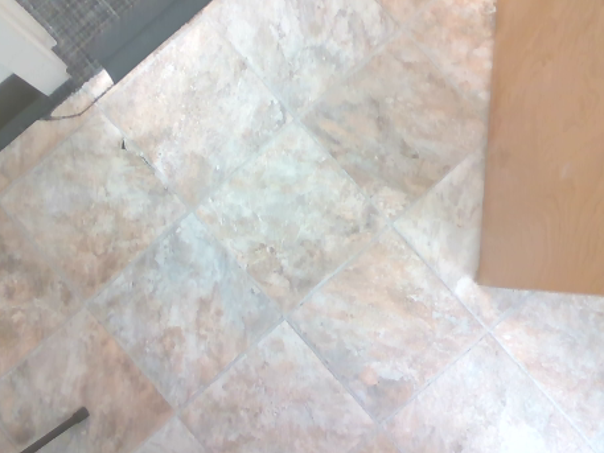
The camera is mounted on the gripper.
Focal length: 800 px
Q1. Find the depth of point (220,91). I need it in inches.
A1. 45.0 inches or so.

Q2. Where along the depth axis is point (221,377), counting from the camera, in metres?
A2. Around 1.118 metres.

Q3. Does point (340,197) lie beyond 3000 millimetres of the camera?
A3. No

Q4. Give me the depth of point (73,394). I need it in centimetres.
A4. Around 111.4 centimetres.

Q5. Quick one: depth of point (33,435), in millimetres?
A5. I'd say 1111 millimetres.

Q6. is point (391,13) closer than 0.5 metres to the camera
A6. No

